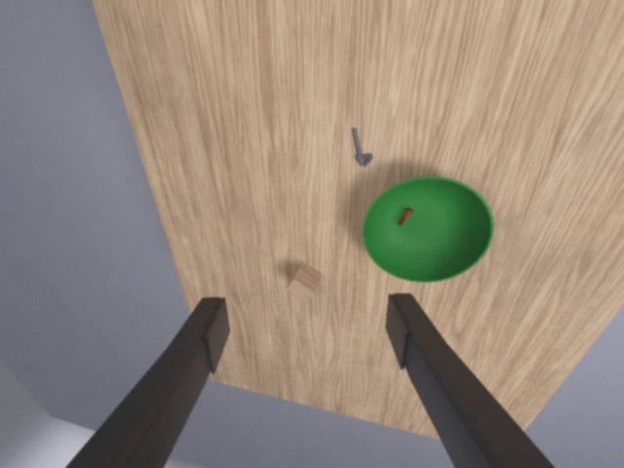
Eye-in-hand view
<question>How far is the bowl @ (430, 231) away from the block @ (303, 282)? Report lengths in centimetres.</question>
<answer>20.1</answer>
<question>How far is the bolt @ (405, 215) away from the spot at (78, 70)? Report lengths in centimetres.</question>
<answer>175.2</answer>
<question>How far is the spot at (44, 233) away from the spot at (607, 444)? Report lengths in centimetres.</question>
<answer>401.3</answer>
<question>How far is the spot at (360, 160) away from the spot at (79, 92)? Report lengths in centimetres.</question>
<answer>172.5</answer>
<question>How far is the spot at (295, 10) away from the spot at (195, 292)? Report lengths in centimetres.</question>
<answer>51.7</answer>
<question>the block @ (303, 282) or the bolt @ (405, 215) nearer to camera</question>
<answer>bolt</answer>
<question>From the camera's point of view, is the bowl @ (430, 231) more than 17 centimeters away?</question>
<answer>yes</answer>
<question>When you look at this picture and think about how far things are from the camera, which would you say is nearer, the spot at (78, 70) or the spot at (360, 160)?</question>
<answer>spot at (360, 160)</answer>
